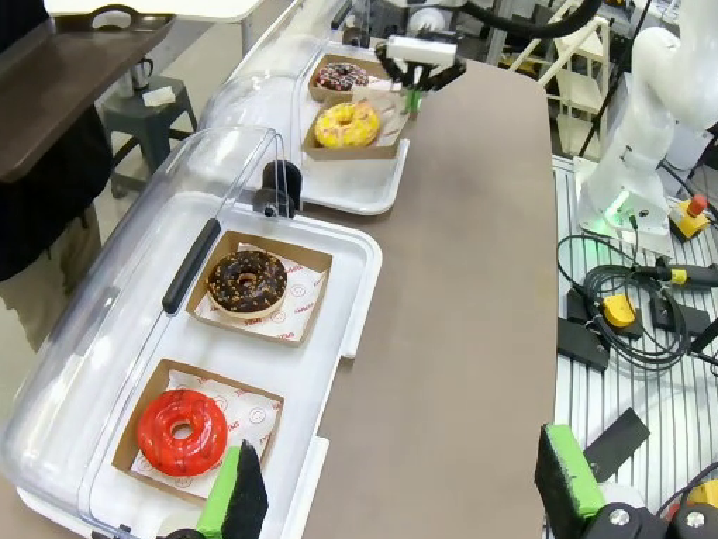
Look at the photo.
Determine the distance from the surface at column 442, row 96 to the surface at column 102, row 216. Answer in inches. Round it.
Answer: 56
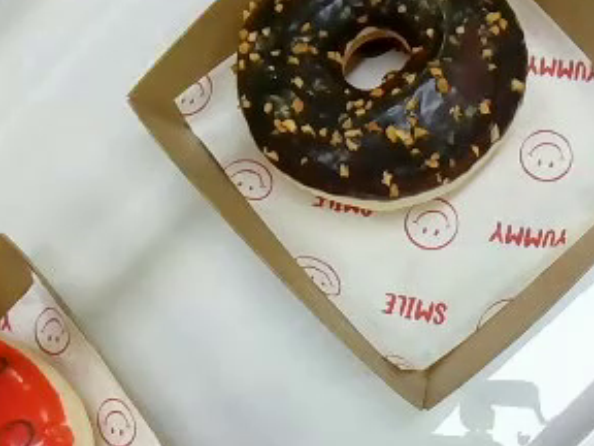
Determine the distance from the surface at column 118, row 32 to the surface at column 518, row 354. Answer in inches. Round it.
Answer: 8
